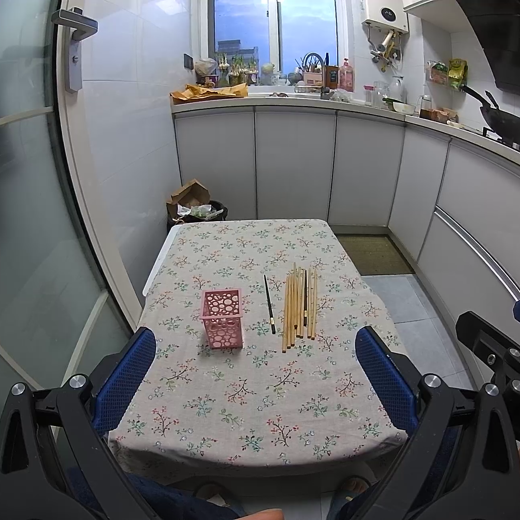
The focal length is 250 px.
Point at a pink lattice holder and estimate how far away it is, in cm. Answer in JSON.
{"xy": [220, 331], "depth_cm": 45.1}
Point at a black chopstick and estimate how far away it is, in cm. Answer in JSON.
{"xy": [264, 275], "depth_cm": 67.3}
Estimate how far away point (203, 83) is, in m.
1.32
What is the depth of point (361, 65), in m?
1.21
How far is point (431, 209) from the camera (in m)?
0.91
